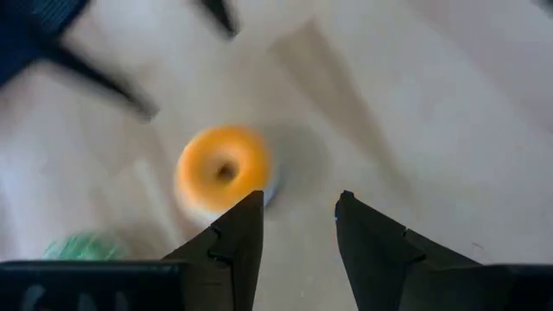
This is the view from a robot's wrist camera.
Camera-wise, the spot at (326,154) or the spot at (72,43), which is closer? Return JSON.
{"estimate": "spot at (326,154)"}
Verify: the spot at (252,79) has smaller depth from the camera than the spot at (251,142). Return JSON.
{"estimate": false}
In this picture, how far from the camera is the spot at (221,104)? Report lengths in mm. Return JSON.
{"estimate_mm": 157}
